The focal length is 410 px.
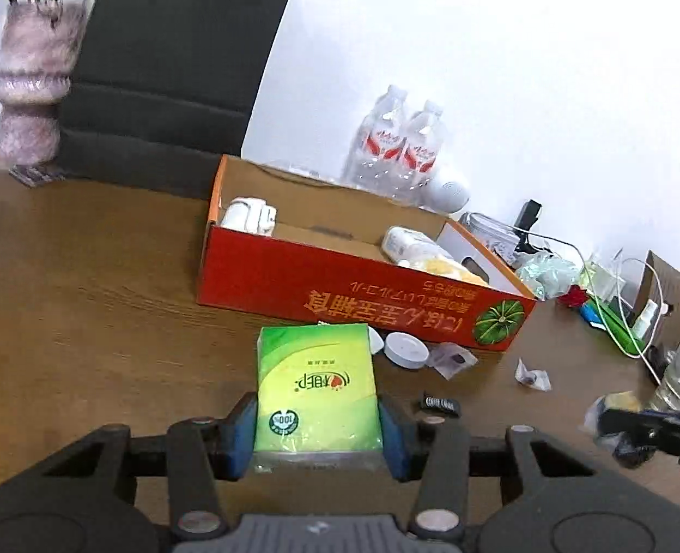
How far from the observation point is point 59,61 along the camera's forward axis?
386 mm

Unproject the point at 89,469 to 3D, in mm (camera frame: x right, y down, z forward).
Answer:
(-58, 44, 73)

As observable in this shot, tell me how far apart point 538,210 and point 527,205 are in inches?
0.96

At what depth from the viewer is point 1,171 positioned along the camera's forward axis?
39.8 centimetres

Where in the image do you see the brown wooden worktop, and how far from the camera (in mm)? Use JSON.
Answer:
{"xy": [77, 275], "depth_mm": 286}

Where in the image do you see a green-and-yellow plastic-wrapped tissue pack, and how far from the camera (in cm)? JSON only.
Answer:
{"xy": [315, 385], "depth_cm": 13.2}

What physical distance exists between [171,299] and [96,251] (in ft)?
0.33

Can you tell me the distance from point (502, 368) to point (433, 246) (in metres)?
0.18

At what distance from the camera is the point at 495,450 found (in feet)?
0.29

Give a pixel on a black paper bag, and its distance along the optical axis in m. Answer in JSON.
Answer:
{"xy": [180, 68], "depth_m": 0.433}

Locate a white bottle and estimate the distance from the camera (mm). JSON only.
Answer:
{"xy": [403, 242], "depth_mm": 504}

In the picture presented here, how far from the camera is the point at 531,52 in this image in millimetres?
616

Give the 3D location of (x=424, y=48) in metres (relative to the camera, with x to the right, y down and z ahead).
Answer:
(0.142, -0.378, 0.588)

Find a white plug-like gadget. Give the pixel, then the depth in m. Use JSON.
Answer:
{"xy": [248, 213], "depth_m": 0.437}

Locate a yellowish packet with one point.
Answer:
[442, 267]

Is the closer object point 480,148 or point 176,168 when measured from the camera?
point 176,168

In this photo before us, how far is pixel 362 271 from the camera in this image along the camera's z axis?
321mm

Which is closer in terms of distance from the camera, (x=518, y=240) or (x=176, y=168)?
(x=176, y=168)

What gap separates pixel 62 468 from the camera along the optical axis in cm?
6.6

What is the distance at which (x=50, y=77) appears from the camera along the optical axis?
1.280 feet

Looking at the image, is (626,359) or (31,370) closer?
(31,370)

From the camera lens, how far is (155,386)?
22.4cm

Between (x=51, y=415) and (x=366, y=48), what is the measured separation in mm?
628
